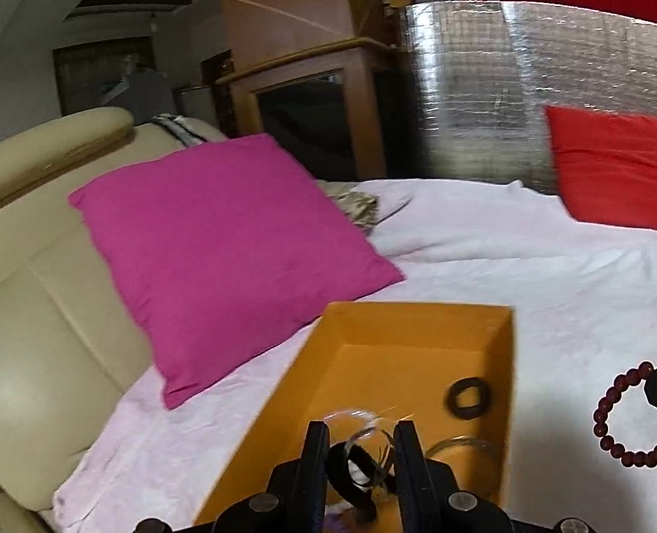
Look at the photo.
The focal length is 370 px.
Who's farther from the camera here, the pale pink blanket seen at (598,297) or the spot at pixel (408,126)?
the spot at pixel (408,126)
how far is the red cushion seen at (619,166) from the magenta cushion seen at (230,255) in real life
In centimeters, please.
92.9 cm
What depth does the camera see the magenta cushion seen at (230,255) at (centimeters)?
46.7 cm
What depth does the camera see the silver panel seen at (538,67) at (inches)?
32.5 in
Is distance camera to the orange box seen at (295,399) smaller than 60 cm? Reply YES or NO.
YES
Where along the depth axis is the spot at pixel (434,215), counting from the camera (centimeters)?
67.3 cm
